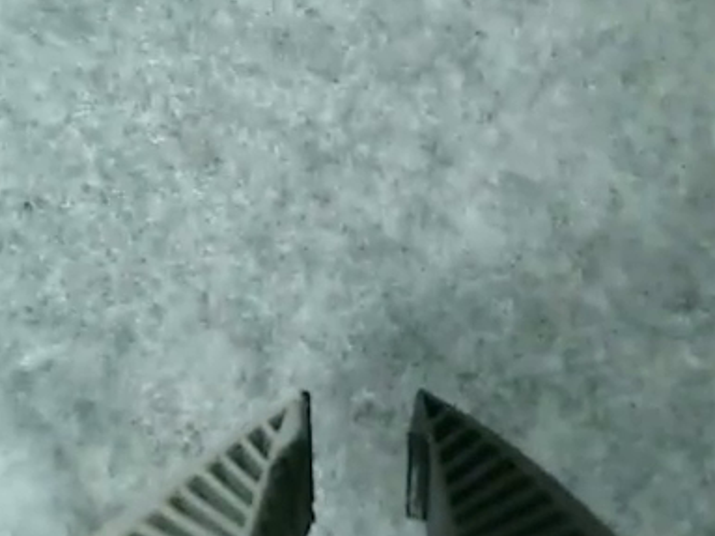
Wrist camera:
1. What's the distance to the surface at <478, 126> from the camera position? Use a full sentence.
The distance from the camera to the surface at <478, 126> is 0.144 meters.
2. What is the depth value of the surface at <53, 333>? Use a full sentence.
The camera is separated from the surface at <53, 333> by 0.155 meters.
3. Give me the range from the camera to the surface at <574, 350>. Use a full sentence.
The distance between the camera and the surface at <574, 350> comes out to 0.139 meters.
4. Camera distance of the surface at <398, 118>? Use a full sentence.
The distance between the camera and the surface at <398, 118> comes out to 0.146 meters.
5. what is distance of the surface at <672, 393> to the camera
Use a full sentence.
The surface at <672, 393> has a depth from the camera of 0.139 meters.
